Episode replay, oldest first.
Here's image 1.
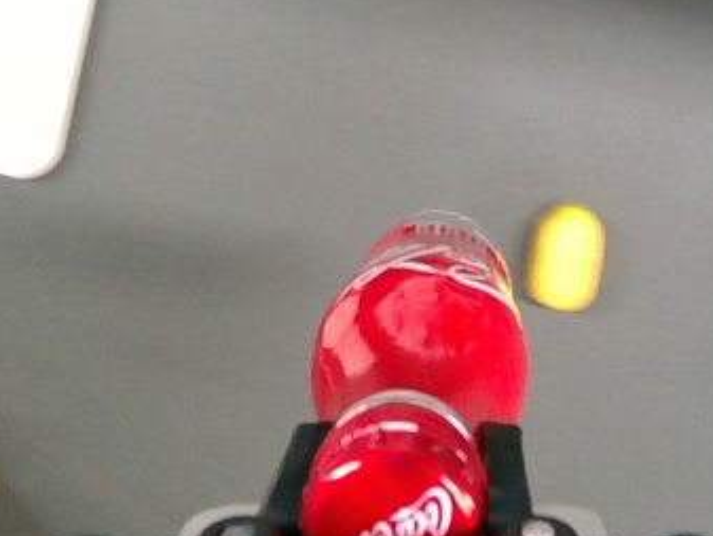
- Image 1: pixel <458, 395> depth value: 16 centimetres
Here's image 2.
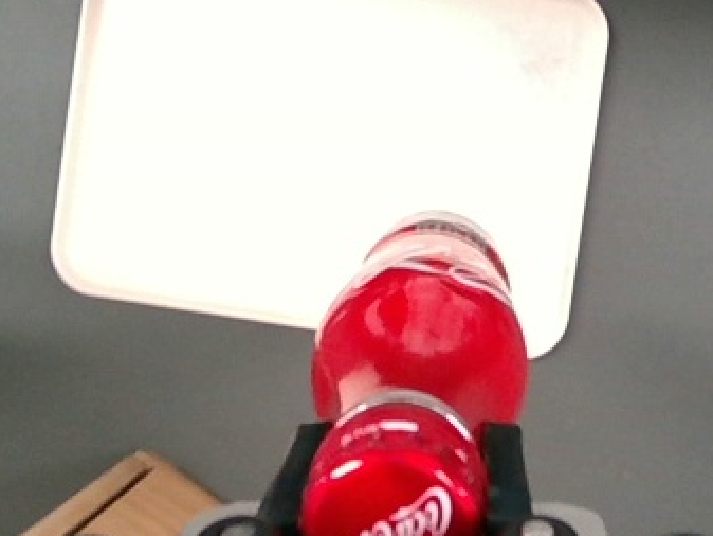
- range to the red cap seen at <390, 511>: 12 centimetres
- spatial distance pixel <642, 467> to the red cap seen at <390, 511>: 52 centimetres
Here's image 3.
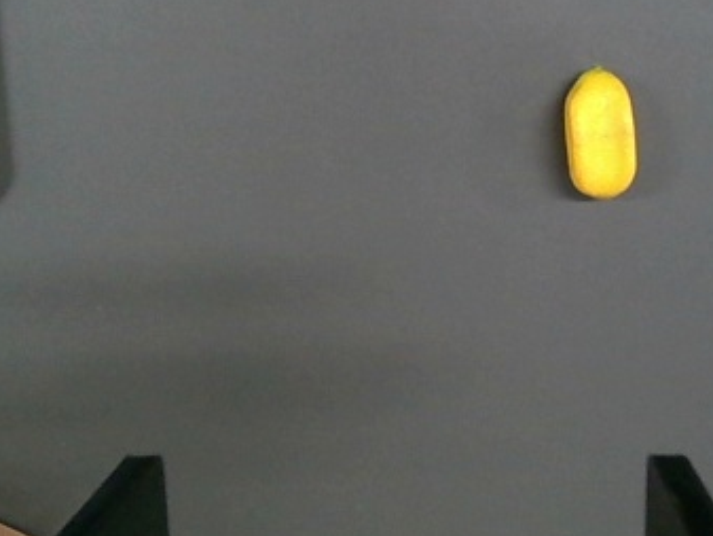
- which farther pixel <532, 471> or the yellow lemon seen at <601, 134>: pixel <532, 471>
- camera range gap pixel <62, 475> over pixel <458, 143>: 9 centimetres
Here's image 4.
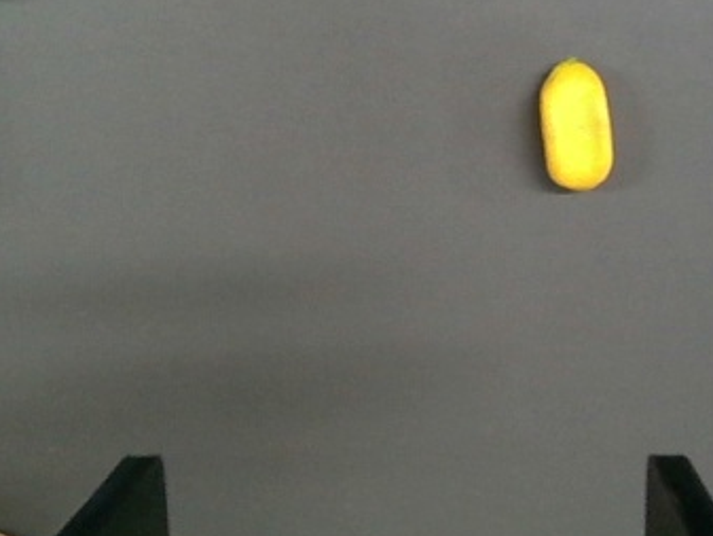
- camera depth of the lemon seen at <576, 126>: 50 centimetres
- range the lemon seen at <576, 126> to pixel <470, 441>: 26 centimetres
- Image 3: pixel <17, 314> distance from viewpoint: 62 centimetres
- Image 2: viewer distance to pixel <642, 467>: 59 centimetres
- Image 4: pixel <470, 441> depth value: 62 centimetres
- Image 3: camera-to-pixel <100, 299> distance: 62 centimetres
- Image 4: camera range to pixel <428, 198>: 57 centimetres
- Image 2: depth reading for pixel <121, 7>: 60 centimetres
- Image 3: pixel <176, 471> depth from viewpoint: 65 centimetres
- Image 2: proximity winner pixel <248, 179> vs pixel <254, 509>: pixel <254, 509>
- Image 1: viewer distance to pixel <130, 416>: 73 centimetres
